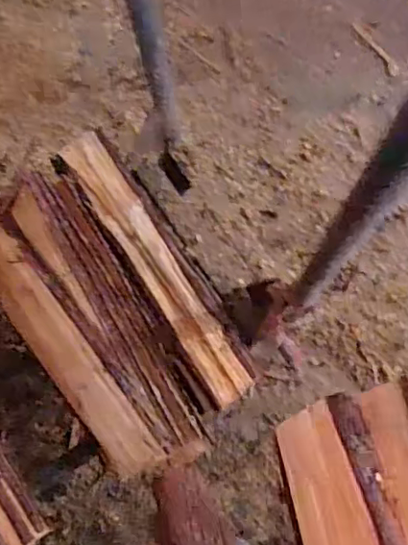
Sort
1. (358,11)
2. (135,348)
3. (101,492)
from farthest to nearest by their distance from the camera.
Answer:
(358,11) → (101,492) → (135,348)

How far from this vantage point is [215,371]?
871 millimetres

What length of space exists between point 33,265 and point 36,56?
0.56m

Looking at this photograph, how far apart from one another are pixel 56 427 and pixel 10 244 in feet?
1.29

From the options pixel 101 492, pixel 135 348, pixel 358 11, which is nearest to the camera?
pixel 135 348

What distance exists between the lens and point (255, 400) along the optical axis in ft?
3.64

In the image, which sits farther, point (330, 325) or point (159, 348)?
point (330, 325)

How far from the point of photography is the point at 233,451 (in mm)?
1097

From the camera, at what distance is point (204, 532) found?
105.3cm

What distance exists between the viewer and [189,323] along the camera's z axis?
884 mm

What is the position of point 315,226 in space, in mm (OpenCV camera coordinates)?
(219, -90, 1155)

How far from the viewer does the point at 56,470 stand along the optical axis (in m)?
1.09

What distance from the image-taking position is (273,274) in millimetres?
957

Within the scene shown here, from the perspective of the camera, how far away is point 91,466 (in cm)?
108.6

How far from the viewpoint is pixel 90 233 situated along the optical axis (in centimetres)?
91.5

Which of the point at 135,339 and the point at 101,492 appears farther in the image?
the point at 101,492

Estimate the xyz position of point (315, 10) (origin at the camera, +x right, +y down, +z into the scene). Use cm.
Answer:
(22.9, -53.9, 123.0)

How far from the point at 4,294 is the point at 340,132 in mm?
715

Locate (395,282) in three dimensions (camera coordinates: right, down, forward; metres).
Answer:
(0.372, 0.019, 1.140)

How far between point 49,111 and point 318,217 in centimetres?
59.5

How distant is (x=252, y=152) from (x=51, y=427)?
0.69 m

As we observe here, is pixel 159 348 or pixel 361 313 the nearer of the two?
pixel 159 348

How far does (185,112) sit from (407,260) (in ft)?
1.76
